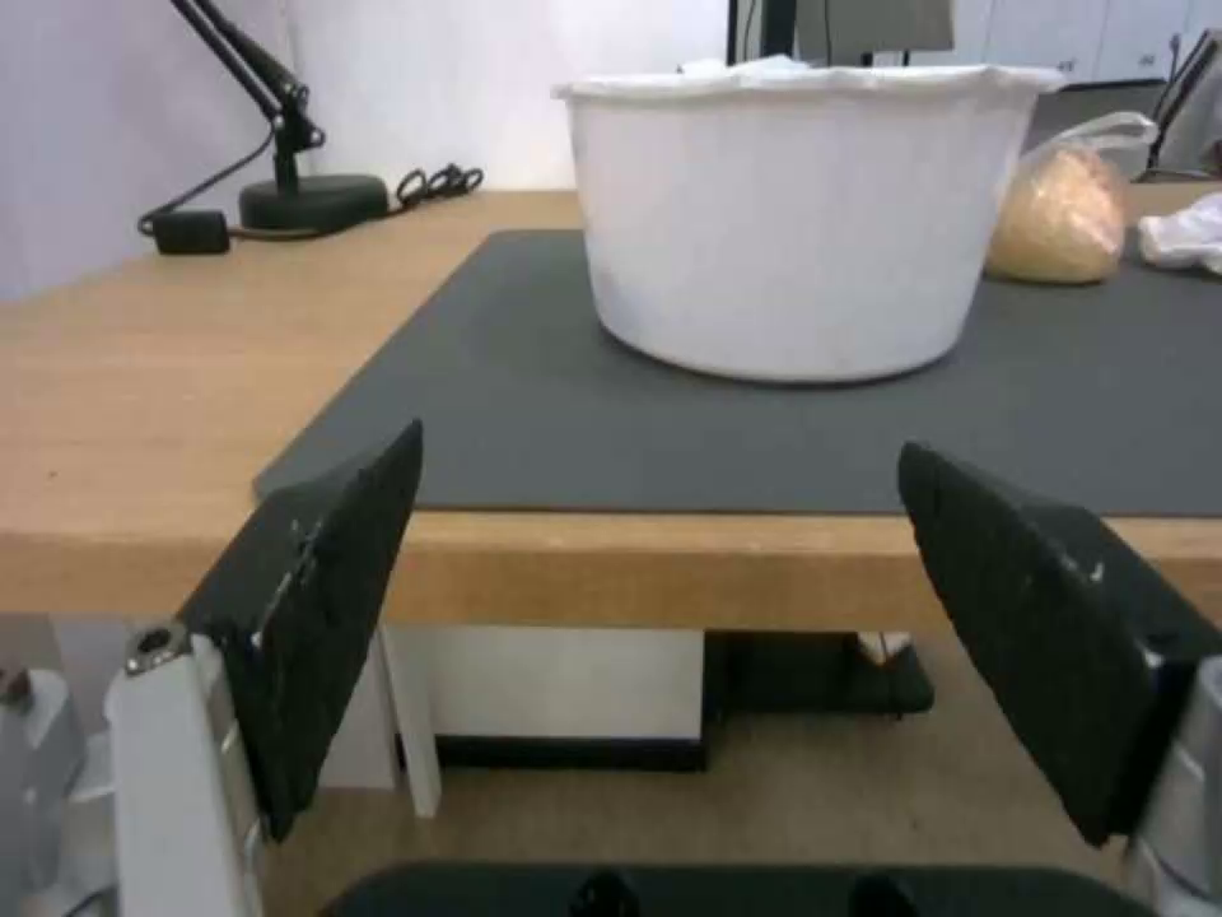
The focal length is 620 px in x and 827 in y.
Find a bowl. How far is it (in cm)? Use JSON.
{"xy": [797, 215], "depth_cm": 23.6}
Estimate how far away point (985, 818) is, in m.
1.014
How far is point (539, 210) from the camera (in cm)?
68.2
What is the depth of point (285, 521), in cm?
9.3
